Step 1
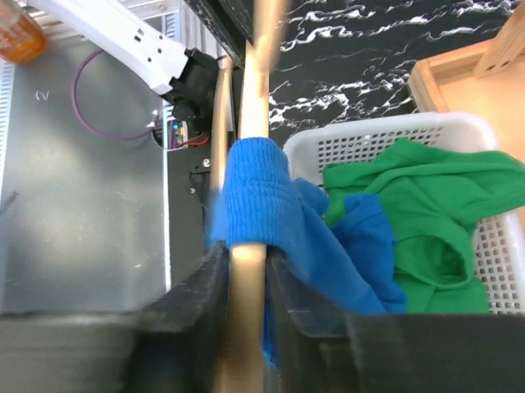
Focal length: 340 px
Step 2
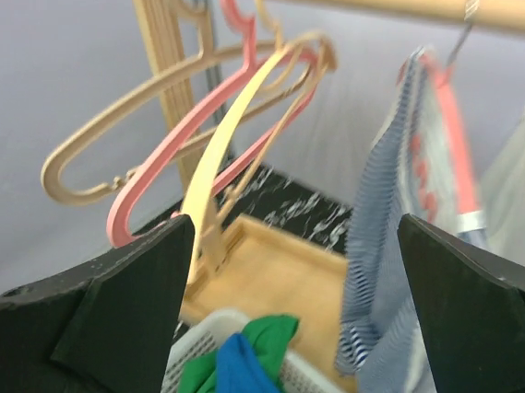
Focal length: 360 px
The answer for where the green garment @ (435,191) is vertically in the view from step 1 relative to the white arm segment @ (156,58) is down.
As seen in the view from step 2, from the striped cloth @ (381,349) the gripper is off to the left.
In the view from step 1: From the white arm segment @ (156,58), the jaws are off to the right as seen in the photo.
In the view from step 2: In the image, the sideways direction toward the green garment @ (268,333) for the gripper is left.
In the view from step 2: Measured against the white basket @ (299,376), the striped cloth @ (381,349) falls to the right in the image.
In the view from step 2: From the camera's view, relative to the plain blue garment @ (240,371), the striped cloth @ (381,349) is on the right.
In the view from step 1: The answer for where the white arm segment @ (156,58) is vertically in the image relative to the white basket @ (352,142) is up.
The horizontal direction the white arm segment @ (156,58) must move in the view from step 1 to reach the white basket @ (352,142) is right.
